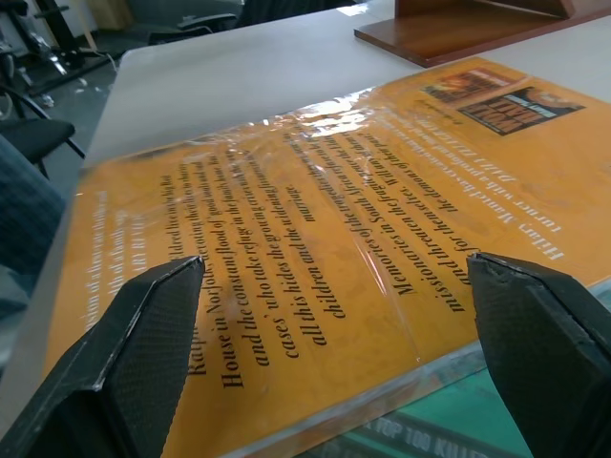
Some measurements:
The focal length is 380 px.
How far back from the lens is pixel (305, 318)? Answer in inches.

It's 4.3 inches away.

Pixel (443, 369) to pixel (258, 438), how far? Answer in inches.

Roughly 2.0 inches in a straight line.

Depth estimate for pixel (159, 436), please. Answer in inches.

Approximately 2.7 inches.

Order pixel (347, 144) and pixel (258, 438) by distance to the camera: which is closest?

Going with pixel (258, 438).

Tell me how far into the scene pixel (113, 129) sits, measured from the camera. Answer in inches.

It's about 13.9 inches away.

